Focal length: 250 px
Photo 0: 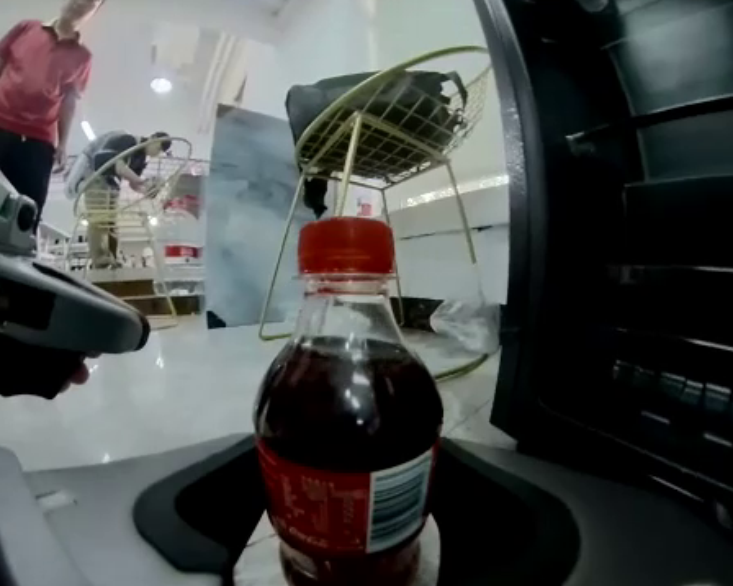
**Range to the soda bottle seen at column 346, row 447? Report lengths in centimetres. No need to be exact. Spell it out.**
five centimetres

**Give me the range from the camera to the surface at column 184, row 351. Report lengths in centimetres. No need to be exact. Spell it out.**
forty-six centimetres

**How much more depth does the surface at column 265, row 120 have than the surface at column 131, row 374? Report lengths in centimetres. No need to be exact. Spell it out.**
forty-nine centimetres

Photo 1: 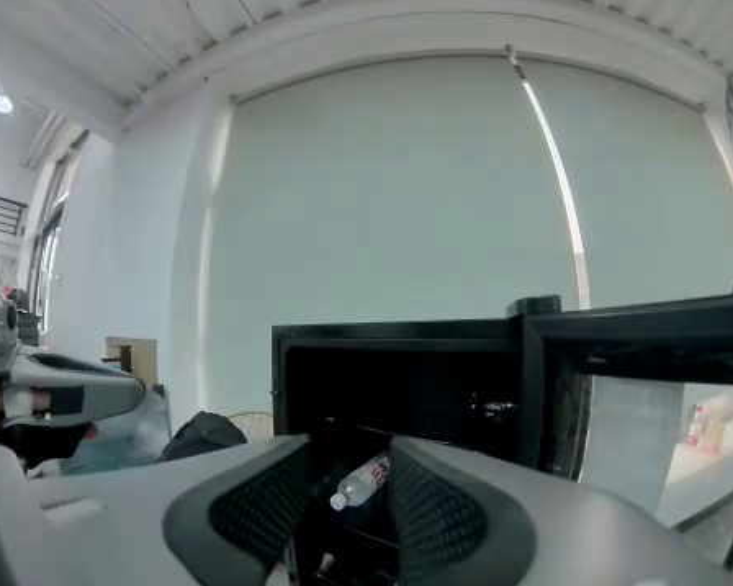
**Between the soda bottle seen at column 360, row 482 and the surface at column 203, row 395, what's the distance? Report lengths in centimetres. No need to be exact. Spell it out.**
one hundred seven centimetres

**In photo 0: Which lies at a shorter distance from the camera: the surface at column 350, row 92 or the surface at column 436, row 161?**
the surface at column 350, row 92

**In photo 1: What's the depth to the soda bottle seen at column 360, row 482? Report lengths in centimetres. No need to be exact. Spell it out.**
forty-one centimetres

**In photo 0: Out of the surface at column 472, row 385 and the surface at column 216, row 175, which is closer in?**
the surface at column 472, row 385

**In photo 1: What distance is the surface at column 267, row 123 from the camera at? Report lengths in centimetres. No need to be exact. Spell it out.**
one hundred eighteen centimetres

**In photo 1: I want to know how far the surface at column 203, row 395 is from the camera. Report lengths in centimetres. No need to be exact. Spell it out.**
one hundred six centimetres

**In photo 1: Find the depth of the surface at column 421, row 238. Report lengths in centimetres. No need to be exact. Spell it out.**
ninety-two centimetres

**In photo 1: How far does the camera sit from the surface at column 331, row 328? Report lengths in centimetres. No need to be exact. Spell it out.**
thirty-two centimetres

